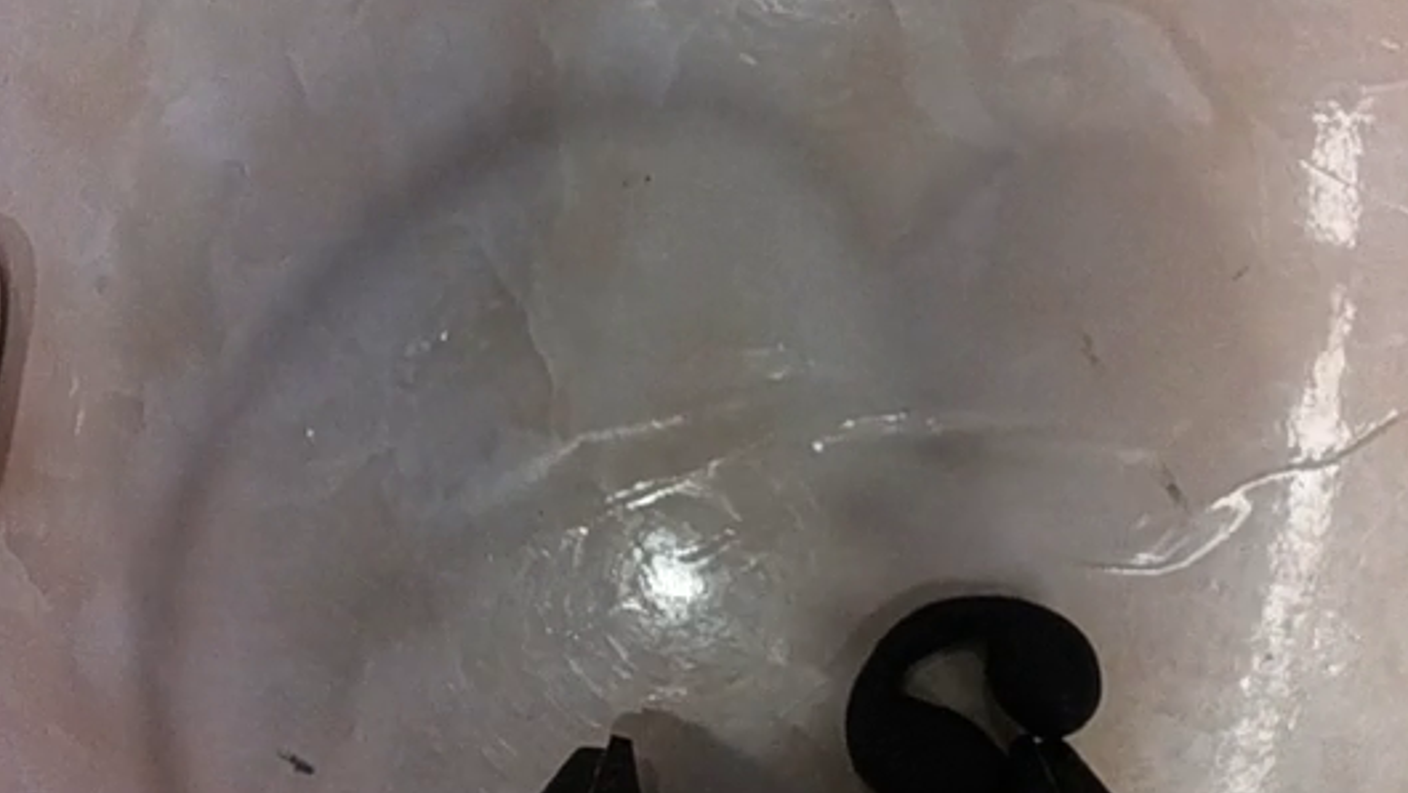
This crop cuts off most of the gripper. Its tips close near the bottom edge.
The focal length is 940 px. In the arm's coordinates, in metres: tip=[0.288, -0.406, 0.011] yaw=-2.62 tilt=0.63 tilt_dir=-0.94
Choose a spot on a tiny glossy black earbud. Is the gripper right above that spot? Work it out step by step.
Tiny glossy black earbud: at (930, 765)
Going straight down, the gripper lands at: (820, 775)
Offset right in the picture: about 0.012 m
Offset up in the picture: about 0.001 m
Picture right, in the arm's axes = (cos(yaw), sin(yaw)) = (cos(-2.62), sin(-2.62)) = (-0.867, -0.498)
Picture up, in the arm's axes = (-sin(yaw), cos(yaw)) = (0.498, -0.867)
Move = offset right * picture right + offset up * picture up = 0.012 * (-0.867, -0.498) + 0.001 * (0.498, -0.867) = (-0.010, -0.007) m
Goal = tip + move = (0.288, -0.406) + (-0.010, -0.007) = (0.278, -0.413) m
Length of the move = sqrt((-0.010)^2 + (-0.007)^2) = 0.012 m
Lined up (within 0.02 m)? 0.012 < 0.02, so yes
